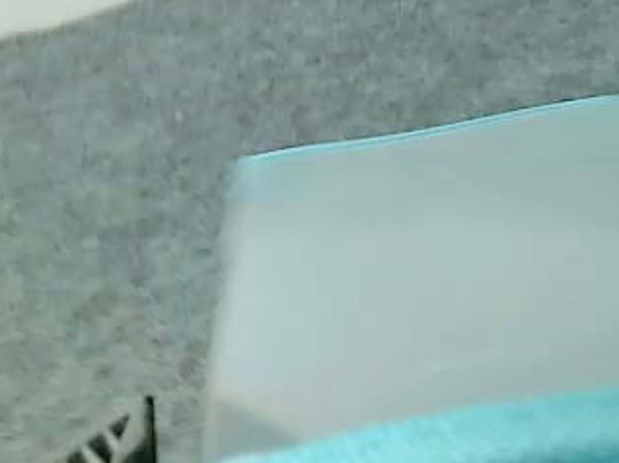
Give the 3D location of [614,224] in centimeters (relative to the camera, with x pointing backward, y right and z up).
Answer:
(-25.0, 8.4, 0.2)

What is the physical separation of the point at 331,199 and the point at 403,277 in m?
0.05

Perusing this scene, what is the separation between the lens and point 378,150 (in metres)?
0.32

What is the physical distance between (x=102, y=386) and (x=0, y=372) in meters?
0.04

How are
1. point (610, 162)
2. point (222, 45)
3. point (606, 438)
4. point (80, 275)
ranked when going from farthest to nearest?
point (222, 45), point (80, 275), point (610, 162), point (606, 438)

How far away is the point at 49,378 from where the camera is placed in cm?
28.2

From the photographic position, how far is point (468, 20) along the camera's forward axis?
367mm

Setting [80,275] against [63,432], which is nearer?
[63,432]

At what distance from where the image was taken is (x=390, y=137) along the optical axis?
0.32 meters

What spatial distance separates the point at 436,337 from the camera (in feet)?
0.75

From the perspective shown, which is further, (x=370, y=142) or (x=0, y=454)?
(x=370, y=142)

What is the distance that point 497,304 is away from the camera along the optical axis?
233 millimetres

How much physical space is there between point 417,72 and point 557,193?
0.338ft

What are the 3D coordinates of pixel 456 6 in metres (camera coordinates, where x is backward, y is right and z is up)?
(-0.376, 0.061, 0.093)

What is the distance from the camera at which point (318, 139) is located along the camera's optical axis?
1.104 feet

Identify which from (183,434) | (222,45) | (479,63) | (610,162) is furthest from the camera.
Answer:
(222,45)

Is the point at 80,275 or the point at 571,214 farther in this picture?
the point at 80,275

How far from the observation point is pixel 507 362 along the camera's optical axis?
21.6 centimetres

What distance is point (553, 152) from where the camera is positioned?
28.2 centimetres

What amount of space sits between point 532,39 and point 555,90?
1.33 inches

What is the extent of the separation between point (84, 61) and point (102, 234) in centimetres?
13.0

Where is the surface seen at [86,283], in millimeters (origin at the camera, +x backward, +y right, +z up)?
(-310, -80, -18)

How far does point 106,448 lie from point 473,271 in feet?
0.50
